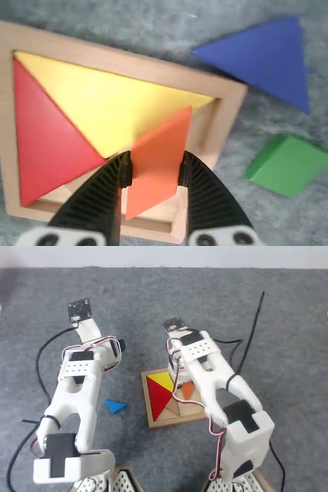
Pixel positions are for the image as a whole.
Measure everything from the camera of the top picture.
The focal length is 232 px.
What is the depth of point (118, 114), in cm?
12.7
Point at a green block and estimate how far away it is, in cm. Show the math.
Position in the image: (287, 164)
Edges: (259, 151), (313, 178)
Apparent span = √((313 − 259)² + (178 − 151)²) = 60 px
Actual span ≈ 3.7 cm
Distance from the camera = focal length × actual span / apparent span = 232 × 3.7 / 60 = 14.3 cm
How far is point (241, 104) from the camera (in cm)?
13.3
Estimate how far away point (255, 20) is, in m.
0.117
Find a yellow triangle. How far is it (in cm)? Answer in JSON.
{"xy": [112, 100], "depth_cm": 12.4}
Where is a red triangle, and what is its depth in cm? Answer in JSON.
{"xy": [43, 133], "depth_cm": 13.1}
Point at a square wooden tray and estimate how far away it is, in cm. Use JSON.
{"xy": [154, 69], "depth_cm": 11.7}
